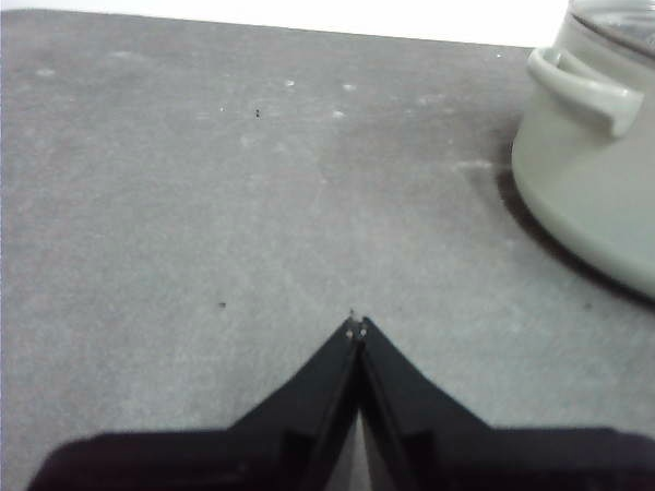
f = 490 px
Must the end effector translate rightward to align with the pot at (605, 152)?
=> yes
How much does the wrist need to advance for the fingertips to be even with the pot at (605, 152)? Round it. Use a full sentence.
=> For the fingertips to be even with the pot at (605, 152), the arm must advance 16 cm.
